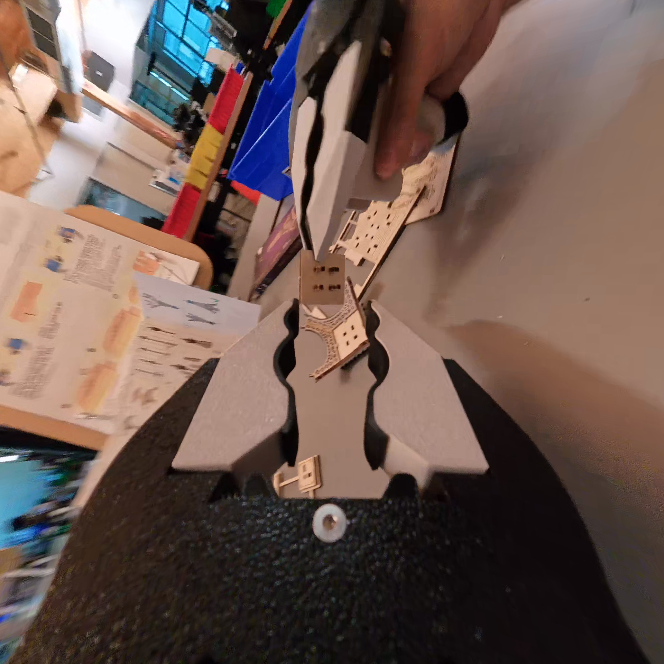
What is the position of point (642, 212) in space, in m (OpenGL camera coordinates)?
(0.145, 0.056, -0.131)

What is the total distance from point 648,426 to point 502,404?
0.05 metres

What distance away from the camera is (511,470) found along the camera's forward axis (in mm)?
62

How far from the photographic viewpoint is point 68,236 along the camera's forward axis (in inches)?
16.46

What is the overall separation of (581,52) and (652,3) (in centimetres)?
3.0

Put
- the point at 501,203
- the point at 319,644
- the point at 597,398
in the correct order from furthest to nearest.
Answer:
the point at 501,203, the point at 597,398, the point at 319,644

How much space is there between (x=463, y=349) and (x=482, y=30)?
186mm

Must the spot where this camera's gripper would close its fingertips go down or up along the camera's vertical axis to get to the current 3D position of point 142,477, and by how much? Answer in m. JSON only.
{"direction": "down", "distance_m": 0.046}

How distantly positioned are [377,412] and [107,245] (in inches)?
20.60

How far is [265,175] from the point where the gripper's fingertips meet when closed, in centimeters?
44.2

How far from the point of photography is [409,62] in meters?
0.14

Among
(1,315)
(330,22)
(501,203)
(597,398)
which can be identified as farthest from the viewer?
(1,315)

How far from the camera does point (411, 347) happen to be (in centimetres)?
10.0

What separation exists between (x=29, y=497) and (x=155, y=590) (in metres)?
6.27

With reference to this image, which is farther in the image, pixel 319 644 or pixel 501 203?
pixel 501 203

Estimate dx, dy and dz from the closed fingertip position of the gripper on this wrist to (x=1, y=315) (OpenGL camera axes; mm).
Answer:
(-476, 9, -249)

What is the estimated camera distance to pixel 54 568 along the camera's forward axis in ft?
4.27

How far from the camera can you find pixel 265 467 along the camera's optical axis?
0.07 meters

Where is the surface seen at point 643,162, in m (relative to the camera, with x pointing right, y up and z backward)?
(0.152, 0.083, -0.136)

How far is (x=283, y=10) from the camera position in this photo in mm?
2258

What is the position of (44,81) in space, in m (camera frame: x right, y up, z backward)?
(-4.762, 4.138, -4.607)

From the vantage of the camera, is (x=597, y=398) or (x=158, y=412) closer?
(x=158, y=412)

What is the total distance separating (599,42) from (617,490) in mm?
252

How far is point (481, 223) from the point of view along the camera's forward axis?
19.5 cm

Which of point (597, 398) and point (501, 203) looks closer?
point (597, 398)

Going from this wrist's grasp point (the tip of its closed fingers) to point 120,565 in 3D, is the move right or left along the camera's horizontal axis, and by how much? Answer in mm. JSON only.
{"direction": "left", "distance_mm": 36}

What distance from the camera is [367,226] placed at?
29.3 cm
